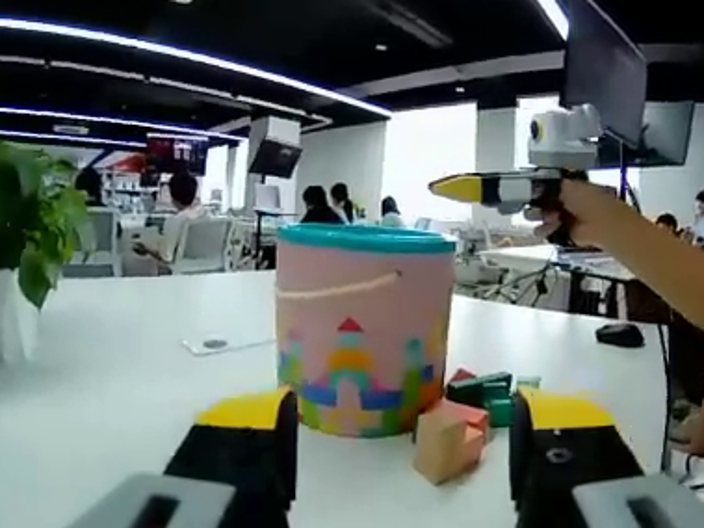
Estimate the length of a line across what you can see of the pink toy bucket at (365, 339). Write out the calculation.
Physical size ≈ 17.7 cm
Opposite edges: (276, 329), (449, 333)
Size in the image = sqrt((449 - 276)^2 + (333 - 329)^2) = 173 px
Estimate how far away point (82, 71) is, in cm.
387.0
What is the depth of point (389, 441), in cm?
34.6
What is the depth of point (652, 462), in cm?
26.5
